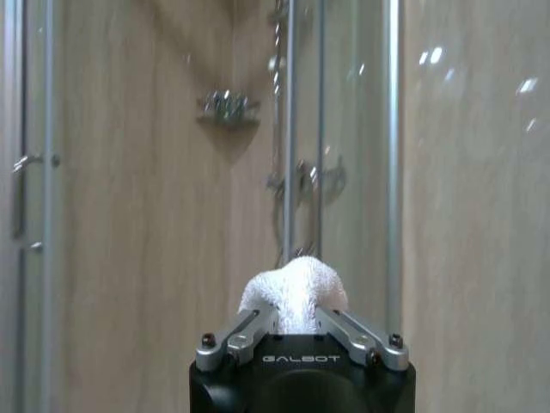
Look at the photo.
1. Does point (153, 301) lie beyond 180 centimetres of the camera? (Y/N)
N
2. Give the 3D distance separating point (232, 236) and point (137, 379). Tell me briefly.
Roughly 56.4 centimetres.
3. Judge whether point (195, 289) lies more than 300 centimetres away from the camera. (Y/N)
N
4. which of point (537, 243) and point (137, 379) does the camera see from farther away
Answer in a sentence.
That would be point (137, 379).
